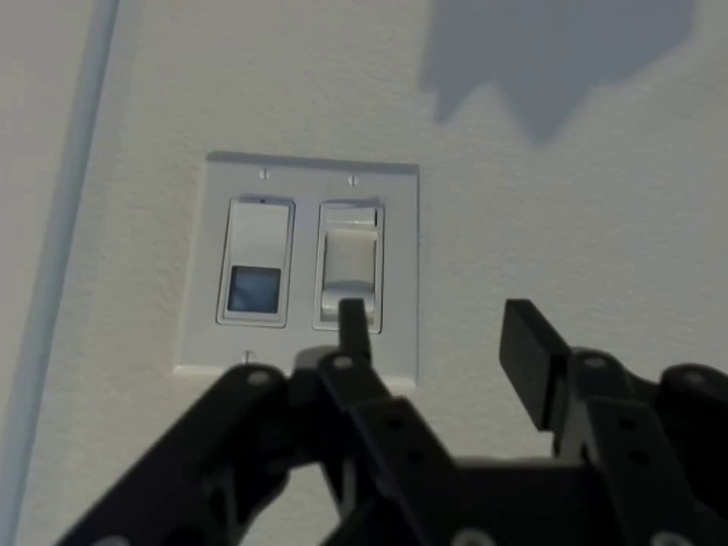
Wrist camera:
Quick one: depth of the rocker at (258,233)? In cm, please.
27.3cm.

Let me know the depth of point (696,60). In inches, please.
13.7in.

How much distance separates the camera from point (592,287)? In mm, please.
295mm.

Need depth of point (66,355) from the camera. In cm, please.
25.1cm.

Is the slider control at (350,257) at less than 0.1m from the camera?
No.

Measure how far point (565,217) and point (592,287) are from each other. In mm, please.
40mm.

